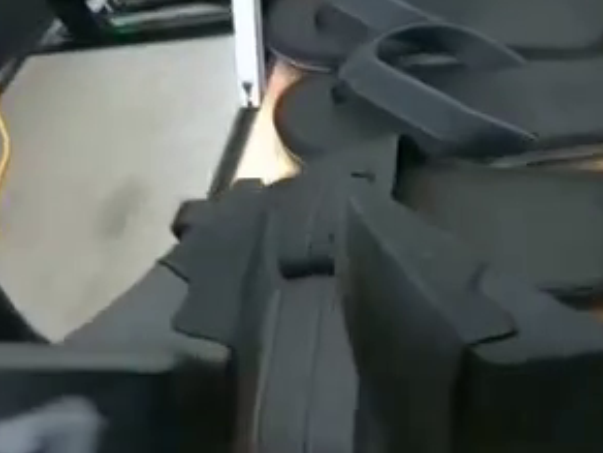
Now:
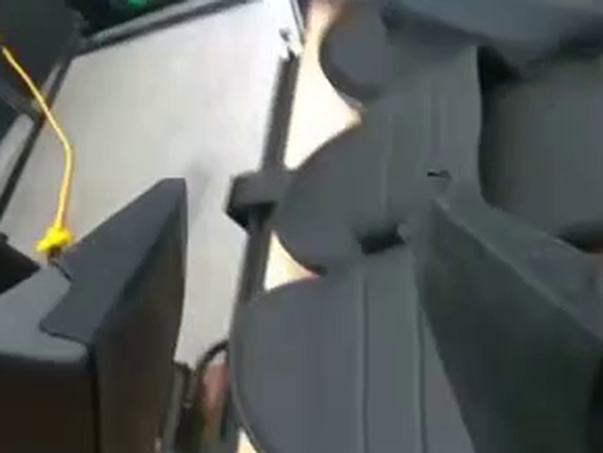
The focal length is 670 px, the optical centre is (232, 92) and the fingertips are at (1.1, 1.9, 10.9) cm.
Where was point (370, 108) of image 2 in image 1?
[308, 164]
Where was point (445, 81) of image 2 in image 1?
[371, 156]
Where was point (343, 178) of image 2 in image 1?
[276, 218]
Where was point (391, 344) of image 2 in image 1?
[292, 350]
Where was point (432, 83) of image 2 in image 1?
[361, 155]
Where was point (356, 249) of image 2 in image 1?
[277, 273]
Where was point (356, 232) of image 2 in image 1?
[280, 261]
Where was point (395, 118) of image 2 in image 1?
[326, 179]
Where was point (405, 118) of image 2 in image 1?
[334, 179]
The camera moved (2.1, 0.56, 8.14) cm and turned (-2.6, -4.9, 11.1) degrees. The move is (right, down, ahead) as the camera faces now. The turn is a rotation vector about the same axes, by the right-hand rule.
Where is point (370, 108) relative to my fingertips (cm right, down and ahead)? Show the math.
Same point in image 1: (308, 164)
Lens distortion: small
Corrected for the turn = (308, 164) rotated by (2.6, 4.9, -11.1) degrees = (376, 113)
Disparity in x = 376 - 370 = 6 px, too small to triangulate
Estimated depth ≈ 36.6 cm
Right of the camera = (x - centre x) * depth / focal length = (370 - 232) * 36.6 / 670 = 7.5 cm
Down from the camera = (y - centre y) * depth / focal length = (108 - 92) * 36.6 / 670 = 0.9 cm
From the fingertips = (right, down, depth) - fingertips = (7.5, 0.9, 36.6) - (1.1, 1.9, 10.9) = (6.4, -1.0, 25.7) cm
Would closing now pinch that exact spot? no
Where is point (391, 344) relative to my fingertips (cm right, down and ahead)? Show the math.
Same point in image 1: (292, 350)
Lens distortion: small
Corrected for the turn = (292, 350) rotated by (2.6, 4.9, -11.1) degrees = (394, 297)
Disparity in y = 297 - 344 = -47 px
Pixels from centre = 297 - 92 = 205 px
Depth = (focal length * move down - pixels from centre * move ahead) / disparity = (670 * 0.56 - 205 * 8.14) / (-47) = (375.2 - 1668.7) / (-47) = -1293.5 / (-47) = 27.5 cm
Right of the camera = (x - centre x) * depth / focal length = (391 - 232) * 27.5 / 670 = 6.5 cm
Down from the camera = (y - centre y) * depth / focal length = (344 - 92) * 27.5 / 670 = 10.3 cm
From the fingertips = (right, down, depth) - fingertips = (6.5, 10.3, 27.5) - (1.1, 1.9, 10.9) = (5.4, 8.4, 16.6) cm
Would closing now pinch that exact spot? no
